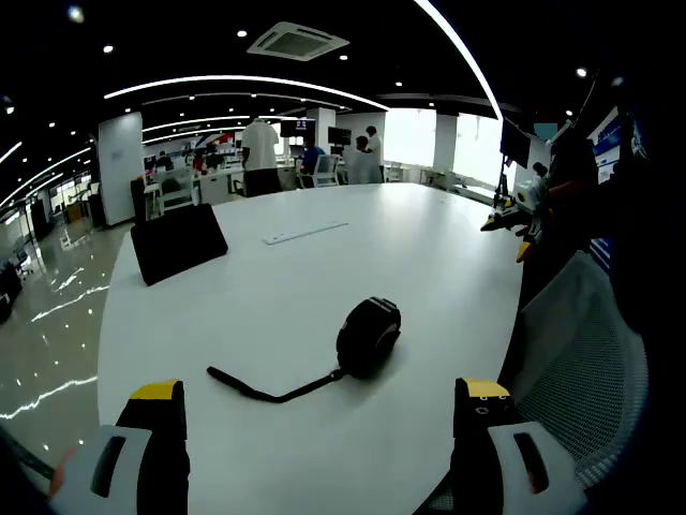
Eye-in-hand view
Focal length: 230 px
What is the true 3D distance from the surface at (431, 357) to the surface at (440, 396)? Tell me briefly. Somewhere around 6.5cm.
distance the tape measure at (370, 334) and the surface at (283, 111)
Tell me briefly. Approximately 827.9cm.
what is distance between the surface at (239, 211) and the surface at (241, 118)
Answer in a sentence. It's about 715.3cm.
How far is the surface at (382, 100) away from the surface at (307, 307)? Tell me briefly. ~732.2cm
Looking at this photo, is the tape measure at (370, 334) or the surface at (239, 211) farther from where the picture was taken? Tell me briefly. The surface at (239, 211).
Give me the depth of the surface at (382, 100). Tell me briefly. Maybe 527.3cm.
